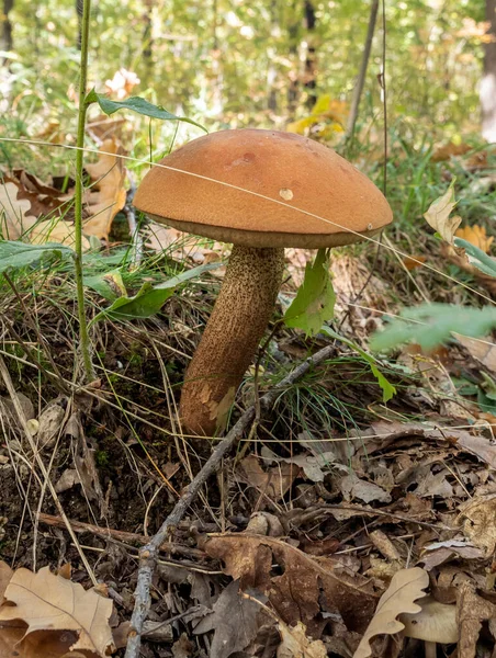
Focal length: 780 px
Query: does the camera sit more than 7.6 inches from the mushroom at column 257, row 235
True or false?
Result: True.
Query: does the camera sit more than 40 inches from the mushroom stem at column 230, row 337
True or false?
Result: False.
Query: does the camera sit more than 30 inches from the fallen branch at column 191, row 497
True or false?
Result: False.
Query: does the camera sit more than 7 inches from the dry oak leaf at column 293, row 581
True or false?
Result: True.
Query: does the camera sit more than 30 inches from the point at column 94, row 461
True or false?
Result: False.
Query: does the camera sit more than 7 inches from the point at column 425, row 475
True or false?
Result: True.
